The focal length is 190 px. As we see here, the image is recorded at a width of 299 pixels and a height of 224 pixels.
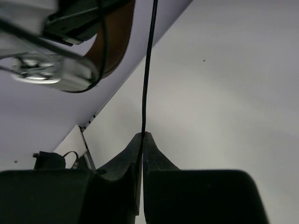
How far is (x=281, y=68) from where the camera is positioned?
32.6 centimetres

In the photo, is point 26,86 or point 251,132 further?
point 26,86

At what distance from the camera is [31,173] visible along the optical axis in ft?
0.111

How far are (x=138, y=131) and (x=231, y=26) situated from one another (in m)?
0.355

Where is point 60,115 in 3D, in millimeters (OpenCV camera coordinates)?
(-341, 10, 696)

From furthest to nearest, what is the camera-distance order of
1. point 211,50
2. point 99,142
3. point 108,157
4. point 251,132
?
1. point 99,142
2. point 108,157
3. point 211,50
4. point 251,132

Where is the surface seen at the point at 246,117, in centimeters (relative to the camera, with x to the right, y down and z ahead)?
(16.8, 0.8, 32.0)

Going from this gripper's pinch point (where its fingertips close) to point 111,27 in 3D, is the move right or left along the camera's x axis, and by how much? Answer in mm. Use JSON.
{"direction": "left", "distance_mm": 31}

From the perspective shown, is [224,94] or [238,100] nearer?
[238,100]

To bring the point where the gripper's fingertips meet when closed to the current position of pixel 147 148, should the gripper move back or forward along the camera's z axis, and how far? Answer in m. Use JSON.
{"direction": "back", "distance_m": 0.043}

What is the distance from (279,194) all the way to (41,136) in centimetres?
74.6

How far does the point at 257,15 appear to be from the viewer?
426mm

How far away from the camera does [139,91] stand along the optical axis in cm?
57.6

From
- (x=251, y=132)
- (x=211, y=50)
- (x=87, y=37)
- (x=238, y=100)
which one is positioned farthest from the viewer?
(x=211, y=50)

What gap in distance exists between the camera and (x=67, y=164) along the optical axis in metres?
0.620

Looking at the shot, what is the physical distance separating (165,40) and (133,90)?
21.0 centimetres

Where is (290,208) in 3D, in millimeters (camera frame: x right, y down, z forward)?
(175, 118, 227)

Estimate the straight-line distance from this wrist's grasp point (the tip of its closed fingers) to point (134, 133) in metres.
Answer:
0.345

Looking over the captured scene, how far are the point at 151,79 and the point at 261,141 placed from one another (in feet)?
1.201

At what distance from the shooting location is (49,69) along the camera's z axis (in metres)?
0.117

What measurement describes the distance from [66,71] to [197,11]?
0.612 m

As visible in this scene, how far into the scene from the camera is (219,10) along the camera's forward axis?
1.745 ft

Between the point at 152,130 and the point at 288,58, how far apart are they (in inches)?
12.08

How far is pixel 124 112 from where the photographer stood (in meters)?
0.569

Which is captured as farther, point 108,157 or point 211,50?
point 108,157

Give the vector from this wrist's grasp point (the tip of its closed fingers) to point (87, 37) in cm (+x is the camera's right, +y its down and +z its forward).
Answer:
(-6.9, -10.8, 6.8)

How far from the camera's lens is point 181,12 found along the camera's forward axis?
0.718 m
